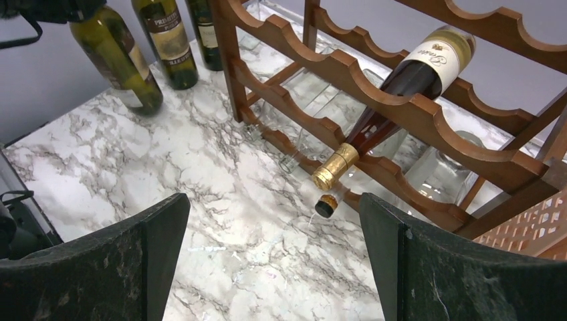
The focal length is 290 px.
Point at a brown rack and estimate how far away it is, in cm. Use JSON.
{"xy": [530, 178], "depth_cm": 23.0}
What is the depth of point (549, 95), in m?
0.516
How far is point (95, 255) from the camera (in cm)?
7.5
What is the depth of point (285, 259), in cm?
44.7
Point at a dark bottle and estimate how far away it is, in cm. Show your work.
Location: (158, 15)
Edges: (151, 47), (186, 34)
Size in pixels = √((186 - 151)² + (47 - 34)²) = 37 px
Physical size ≈ 6.9 cm
Depth = focal length · physical size / size in pixels = 290 · 6.9 / 37 = 54.1 cm
